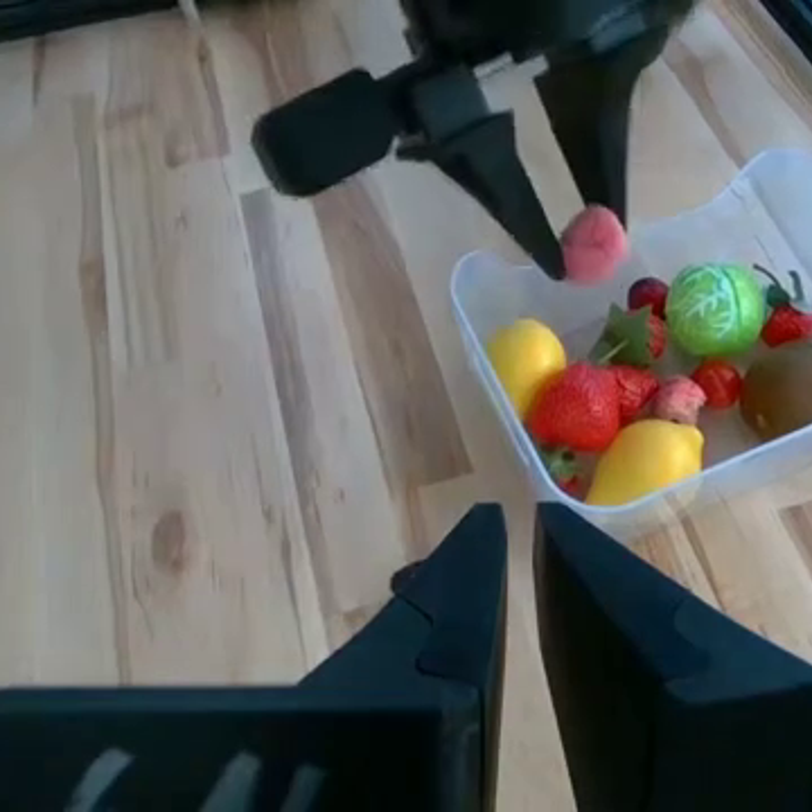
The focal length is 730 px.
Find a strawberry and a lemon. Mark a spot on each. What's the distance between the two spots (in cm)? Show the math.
Strawberry: at (574, 420), depth ≈ 35.0 cm
Lemon: at (524, 348), depth ≈ 36.1 cm
Offset across the image ≈ 4.2 cm
Depth offset = 36.1 - 35.0 = 1.1 cm
Straight-line distance = √(offset across the image² + depth offset²) = √(4.2² + 1.1²) = 4.3 cm
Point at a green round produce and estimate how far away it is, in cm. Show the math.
Position in the image: (716, 294)
Opposite edges: (666, 310), (765, 310)
Size in pixels = 765 - 666 = 99 px
True size ≈ 4.9 cm
Distance = focal length · true size / size in pixels = 730 · 4.9 / 99 = 36.1 cm
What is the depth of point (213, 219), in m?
0.463
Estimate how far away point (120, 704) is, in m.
0.035
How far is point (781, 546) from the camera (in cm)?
34.5
